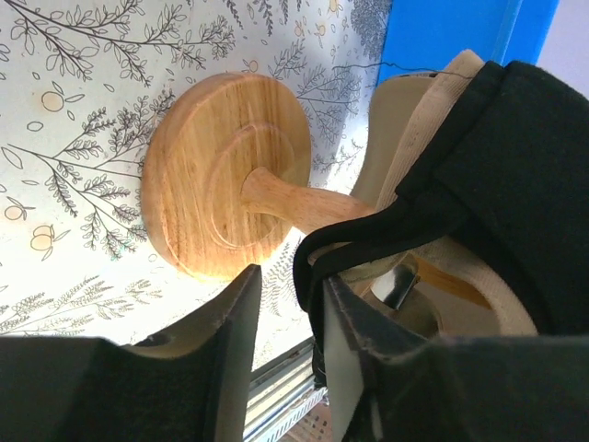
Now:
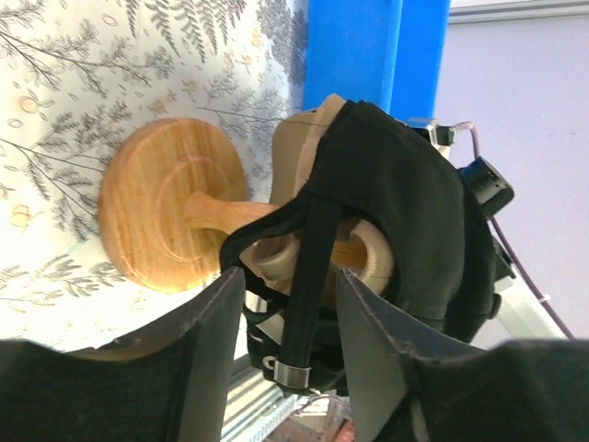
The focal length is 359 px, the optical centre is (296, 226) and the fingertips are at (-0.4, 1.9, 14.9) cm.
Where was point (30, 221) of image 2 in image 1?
[55, 242]
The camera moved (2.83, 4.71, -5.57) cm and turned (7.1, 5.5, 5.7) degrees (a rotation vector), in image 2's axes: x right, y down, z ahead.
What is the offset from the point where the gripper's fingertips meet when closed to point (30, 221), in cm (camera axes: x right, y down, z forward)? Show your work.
In image 1: (55, 242)
Lens distortion: small
Corrected for the turn = (55, 242) rotated by (-7.1, -5.5, -5.7) degrees = (2, 318)
Parallax in y = 318 - 221 = 97 px
Pixels from centre = 318 - 226 = 92 px
Depth = (focal length * move down - pixels from centre * move ahead) / parallax = (359 * 4.71 - 92 * (-5.57)) / 97 = (1690.89 - (-512.44)) / 97 = 2203.33 / 97 = 22.7 cm
Right of the camera: about -17.1 cm
Down from the camera: about -0.3 cm
Offset = (right, down, depth) - fingertips = (-17.1, -0.3, 22.7) - (-0.4, 1.9, 14.9) = (-16.7, -2.2, 7.8) cm
Between the fingers? no
